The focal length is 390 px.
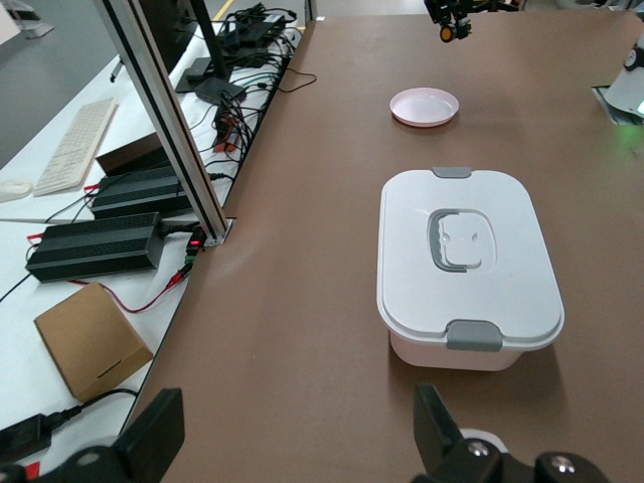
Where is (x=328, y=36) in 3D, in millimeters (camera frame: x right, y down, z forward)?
(13, -802, 1486)

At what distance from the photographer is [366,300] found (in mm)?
702

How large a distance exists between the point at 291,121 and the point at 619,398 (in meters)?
0.958

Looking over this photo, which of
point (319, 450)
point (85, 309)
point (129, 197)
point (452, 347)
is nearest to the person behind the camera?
point (452, 347)

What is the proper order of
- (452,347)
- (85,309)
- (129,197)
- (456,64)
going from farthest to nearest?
(456,64) > (129,197) > (85,309) > (452,347)

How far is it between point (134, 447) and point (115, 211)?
2.832ft

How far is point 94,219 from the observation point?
0.890 m

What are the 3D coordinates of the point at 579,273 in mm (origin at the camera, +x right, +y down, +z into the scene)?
(455, 49, 693)

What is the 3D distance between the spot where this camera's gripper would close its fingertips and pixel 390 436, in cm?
45.2

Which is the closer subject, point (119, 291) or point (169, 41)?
point (119, 291)

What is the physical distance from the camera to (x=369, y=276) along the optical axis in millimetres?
736

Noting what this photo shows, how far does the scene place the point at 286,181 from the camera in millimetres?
939

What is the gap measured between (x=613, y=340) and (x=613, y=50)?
1063mm

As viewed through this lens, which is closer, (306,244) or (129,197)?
(306,244)

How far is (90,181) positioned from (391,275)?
873 mm

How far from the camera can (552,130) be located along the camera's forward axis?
972mm

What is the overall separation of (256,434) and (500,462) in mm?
542

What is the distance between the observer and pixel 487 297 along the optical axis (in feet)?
1.676

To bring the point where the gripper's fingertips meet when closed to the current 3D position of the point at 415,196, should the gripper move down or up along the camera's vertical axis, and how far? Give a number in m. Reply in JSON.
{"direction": "up", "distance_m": 0.143}

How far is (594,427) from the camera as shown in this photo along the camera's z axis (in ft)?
1.746

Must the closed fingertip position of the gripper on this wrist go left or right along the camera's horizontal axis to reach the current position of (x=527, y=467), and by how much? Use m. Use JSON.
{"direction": "right", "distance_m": 0.065}

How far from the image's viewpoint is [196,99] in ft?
4.056

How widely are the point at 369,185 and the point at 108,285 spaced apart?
59.5 cm

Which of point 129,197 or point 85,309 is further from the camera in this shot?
point 129,197

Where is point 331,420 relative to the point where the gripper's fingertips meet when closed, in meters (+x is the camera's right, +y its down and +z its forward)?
(0.020, 0.195, 0.409)

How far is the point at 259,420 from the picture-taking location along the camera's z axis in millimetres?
584

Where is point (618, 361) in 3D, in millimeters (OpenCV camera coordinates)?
(445, 176, 586)
